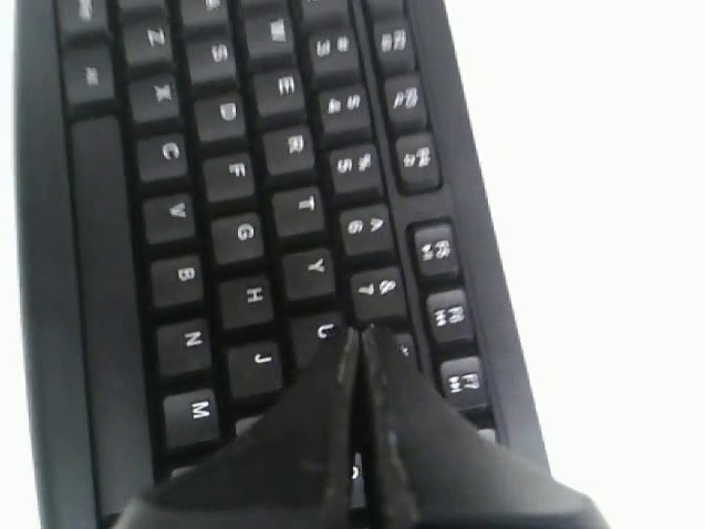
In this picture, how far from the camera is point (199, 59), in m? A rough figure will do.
Its depth is about 0.17 meters.
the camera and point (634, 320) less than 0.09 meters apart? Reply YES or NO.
NO
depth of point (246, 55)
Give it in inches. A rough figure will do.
It's roughly 7 inches from the lens.
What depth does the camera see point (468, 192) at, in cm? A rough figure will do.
16 centimeters, roughly.
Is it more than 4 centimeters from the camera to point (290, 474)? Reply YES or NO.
YES
